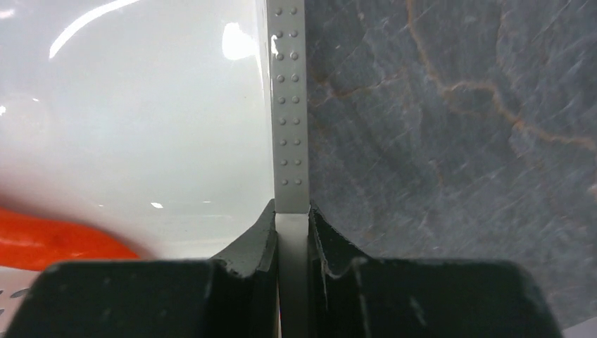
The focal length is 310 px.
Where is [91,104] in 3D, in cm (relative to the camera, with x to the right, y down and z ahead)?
(-11.6, -3.7, 17.1)

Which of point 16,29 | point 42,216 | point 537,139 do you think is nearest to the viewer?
point 16,29

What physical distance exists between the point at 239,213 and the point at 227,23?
11.4 cm

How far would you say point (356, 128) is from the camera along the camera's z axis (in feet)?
0.660

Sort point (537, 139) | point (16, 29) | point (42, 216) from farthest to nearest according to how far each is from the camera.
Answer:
point (537, 139) → point (42, 216) → point (16, 29)

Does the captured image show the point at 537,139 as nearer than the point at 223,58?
No

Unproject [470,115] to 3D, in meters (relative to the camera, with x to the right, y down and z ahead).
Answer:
(0.120, -0.037, 0.208)

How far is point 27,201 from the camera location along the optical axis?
183mm

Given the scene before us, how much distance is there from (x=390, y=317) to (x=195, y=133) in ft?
0.558

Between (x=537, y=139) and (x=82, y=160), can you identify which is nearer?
(x=82, y=160)

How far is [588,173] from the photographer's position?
237 millimetres

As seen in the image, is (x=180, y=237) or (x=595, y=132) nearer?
(x=180, y=237)

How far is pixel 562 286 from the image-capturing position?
0.905 ft

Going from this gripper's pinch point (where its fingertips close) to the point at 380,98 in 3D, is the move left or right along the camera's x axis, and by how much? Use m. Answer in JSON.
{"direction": "right", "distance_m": 0.056}

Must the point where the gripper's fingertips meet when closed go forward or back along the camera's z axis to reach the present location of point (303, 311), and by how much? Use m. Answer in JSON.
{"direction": "back", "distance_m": 0.042}

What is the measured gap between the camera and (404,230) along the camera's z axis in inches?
9.20

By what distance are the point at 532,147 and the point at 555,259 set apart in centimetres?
11.6

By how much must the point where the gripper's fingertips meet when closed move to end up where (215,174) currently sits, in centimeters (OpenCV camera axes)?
(-5.0, -1.4, 4.1)

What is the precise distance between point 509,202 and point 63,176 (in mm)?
313

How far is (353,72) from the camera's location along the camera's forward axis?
189 mm

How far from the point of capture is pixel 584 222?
254 millimetres

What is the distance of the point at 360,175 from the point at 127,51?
0.526 ft

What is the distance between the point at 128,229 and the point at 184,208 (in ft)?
0.130

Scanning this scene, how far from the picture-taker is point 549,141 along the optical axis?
223mm

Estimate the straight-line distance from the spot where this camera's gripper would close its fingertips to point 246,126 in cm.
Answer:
6.1

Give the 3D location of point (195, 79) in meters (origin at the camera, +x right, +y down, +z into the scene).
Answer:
(-0.057, -0.051, 0.172)

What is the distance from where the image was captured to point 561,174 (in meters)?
0.234
